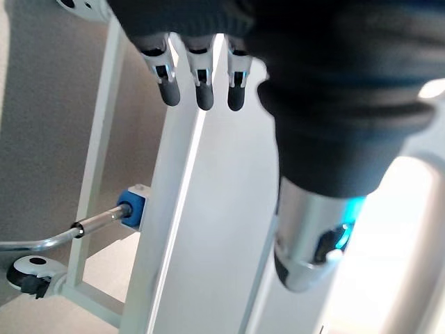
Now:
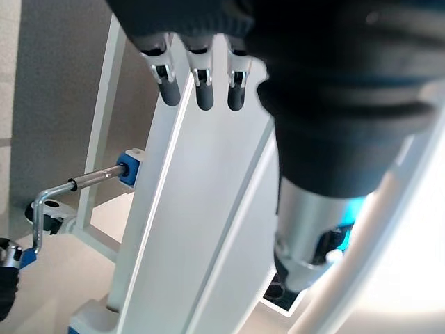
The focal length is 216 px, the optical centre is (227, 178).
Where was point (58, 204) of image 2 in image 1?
[44, 261]
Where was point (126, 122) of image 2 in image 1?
[120, 163]
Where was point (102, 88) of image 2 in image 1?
[97, 127]
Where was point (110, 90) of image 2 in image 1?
[105, 130]
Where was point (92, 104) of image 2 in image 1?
[84, 147]
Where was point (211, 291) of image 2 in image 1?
out of view
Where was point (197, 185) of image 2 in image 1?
[220, 215]
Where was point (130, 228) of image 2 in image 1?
[136, 279]
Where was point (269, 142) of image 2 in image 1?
hidden
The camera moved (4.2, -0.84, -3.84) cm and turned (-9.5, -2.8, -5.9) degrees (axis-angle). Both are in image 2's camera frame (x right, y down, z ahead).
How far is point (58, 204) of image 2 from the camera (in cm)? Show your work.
In image 1: (44, 261)
Lens distortion: small
With the camera's turn undone = (44, 261) rotated by (9.5, 2.8, 5.9) degrees = (63, 203)
Parallax in x = 63 − 58 = 5 px, too small to triangulate
Depth by eye ≈ 58.7 cm
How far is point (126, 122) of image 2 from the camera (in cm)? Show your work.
In image 1: (120, 163)
Lens distortion: small
With the camera's turn undone = (120, 163) rotated by (9.5, 2.8, 5.9) degrees = (134, 116)
Parallax in x = 134 − 126 = 8 px, too small to triangulate
Depth by eye ≈ 73.9 cm
